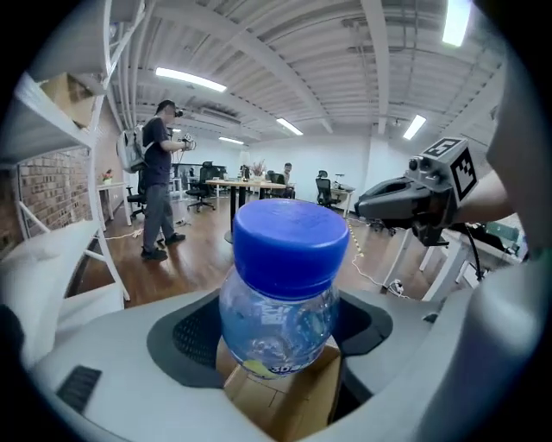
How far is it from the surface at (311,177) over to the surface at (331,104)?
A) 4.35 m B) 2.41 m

B

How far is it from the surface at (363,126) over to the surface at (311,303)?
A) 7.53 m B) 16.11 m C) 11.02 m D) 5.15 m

D

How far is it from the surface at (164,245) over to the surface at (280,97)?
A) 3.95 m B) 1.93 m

A

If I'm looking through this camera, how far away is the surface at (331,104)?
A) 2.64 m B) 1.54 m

A

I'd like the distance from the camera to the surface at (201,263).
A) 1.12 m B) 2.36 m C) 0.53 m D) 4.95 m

A

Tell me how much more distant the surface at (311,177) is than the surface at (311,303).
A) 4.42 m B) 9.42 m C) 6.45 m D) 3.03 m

A

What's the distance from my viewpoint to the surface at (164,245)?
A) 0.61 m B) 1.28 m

B

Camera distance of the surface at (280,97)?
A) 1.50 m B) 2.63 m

B

